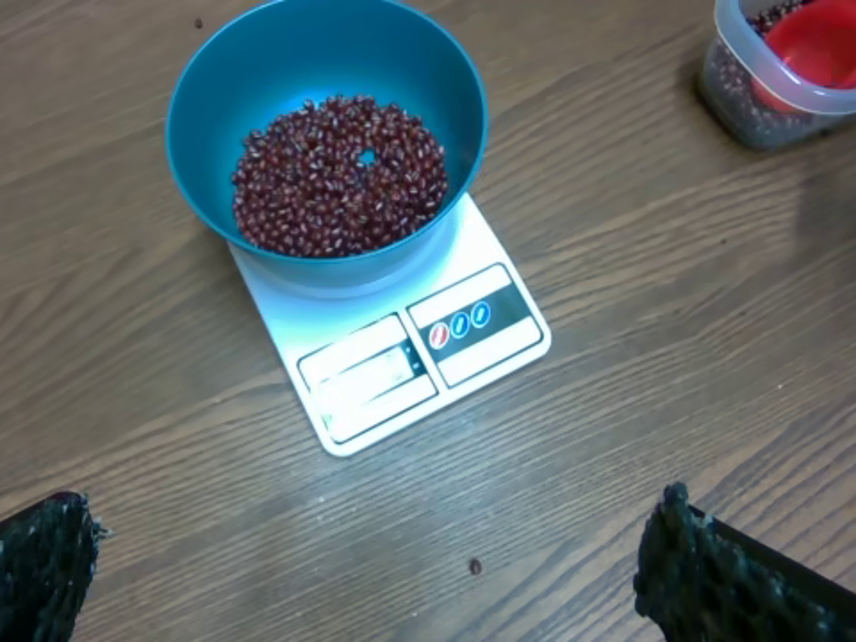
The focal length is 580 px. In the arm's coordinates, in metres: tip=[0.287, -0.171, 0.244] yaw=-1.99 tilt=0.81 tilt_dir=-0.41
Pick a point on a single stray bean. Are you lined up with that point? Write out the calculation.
Single stray bean: pixel (477, 569)
Where the gripper would land if lowered straight down: (377, 534)
Gap right in the image ≈ 0.056 m
Gap up in the image ≈ -0.018 m
Image right, in the arm's axes = (cos(yaw), sin(yaw)) = (cos(-1.99), sin(-1.99)) = (-0.407, -0.913)
Image up, in the arm's axes = (-sin(yaw), cos(yaw)) = (0.913, -0.407)
Move = gap right × image right + gap up × image up = 0.056 × (-0.407, -0.913) + (-0.018) × (0.913, -0.407) = (-0.039, -0.044) m
Goal = tip + move = (0.287, -0.171) + (-0.039, -0.044) = (0.248, -0.215) m
Length of the move = √((-0.039)² + (-0.044)²) = 0.059 m
Lined up (within 0.02 m)? 0.059 ≥ 0.02, so no
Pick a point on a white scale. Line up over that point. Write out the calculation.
White scale: pixel (418, 364)
Where the gripper would land if lowered straight down: (377, 534)
Gap right in the image ≈ 0.023 m
Gap up in the image ≈ 0.096 m
Image right, in the arm's axes = (cos(yaw), sin(yaw)) = (cos(-1.99), sin(-1.99)) = (-0.407, -0.913)
Image up, in the arm's axes = (-sin(yaw), cos(yaw)) = (0.913, -0.407)
Move = gap right × image right + gap up × image up = 0.023 × (-0.407, -0.913) + 0.096 × (0.913, -0.407) = (0.078, -0.060) m
Goal = tip + move = (0.287, -0.171) + (0.078, -0.060) = (0.365, -0.231) m
Length of the move = √(0.078² + (-0.060)²) = 0.098 m
Lined up before moving (within 0.02 m)? 0.098 ≥ 0.02, so no
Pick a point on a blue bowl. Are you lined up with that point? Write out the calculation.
Blue bowl: pixel (205, 107)
Where the gripper would land if lowered straight down: (377, 534)
Gap right in the image ≈ -0.099 m
Gap up in the image ≈ 0.227 m
Image right, in the arm's axes = (cos(yaw), sin(yaw)) = (cos(-1.99), sin(-1.99)) = (-0.407, -0.913)
Image up, in the arm's axes = (-sin(yaw), cos(yaw)) = (0.913, -0.407)
Move = gap right × image right + gap up × image up = -0.099 × (-0.407, -0.913) + 0.227 × (0.913, -0.407) = (0.248, -0.002) m
Goal = tip + move = (0.287, -0.171) + (0.248, -0.002) = (0.535, -0.173) m
Length of the move = √(0.248² + (-0.002)²) = 0.248 m
Lined up (within 0.02 m)? 0.248 ≥ 0.02, so no
